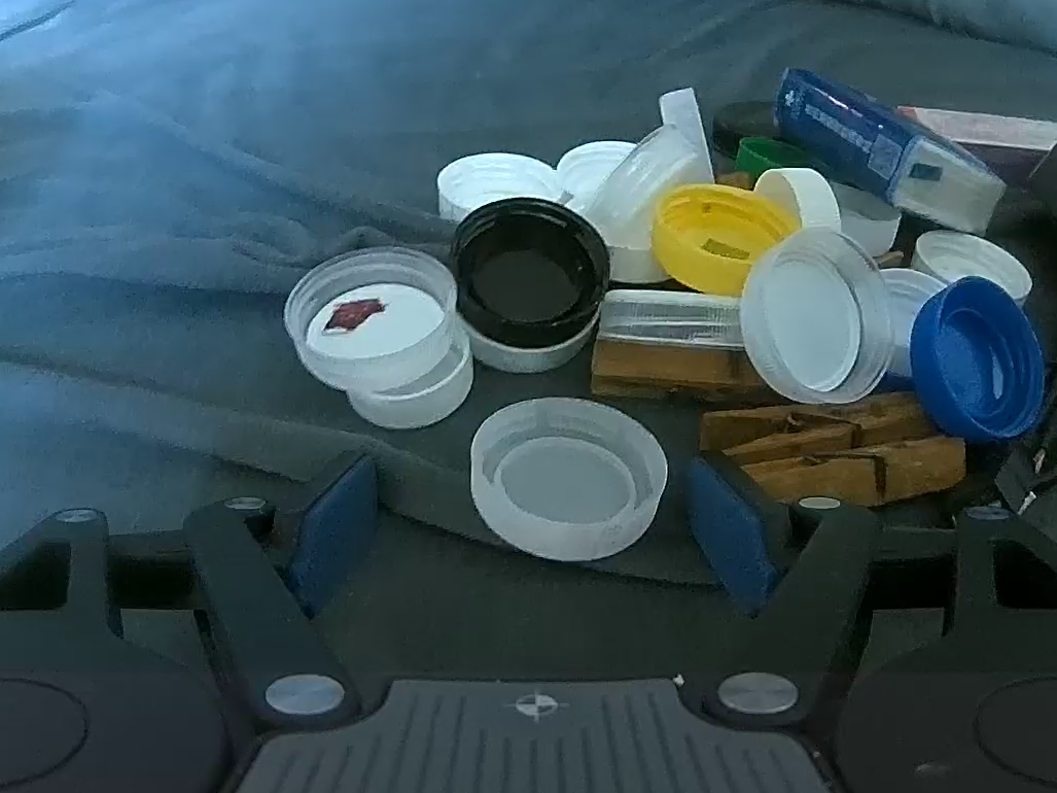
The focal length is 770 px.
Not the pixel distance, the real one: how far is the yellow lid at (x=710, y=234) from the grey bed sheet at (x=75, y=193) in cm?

about 23.1 centimetres

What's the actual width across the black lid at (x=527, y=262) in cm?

about 3.9 centimetres

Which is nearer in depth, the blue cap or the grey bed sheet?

the blue cap

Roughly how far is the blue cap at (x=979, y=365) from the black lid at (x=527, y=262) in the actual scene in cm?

about 11.9 centimetres

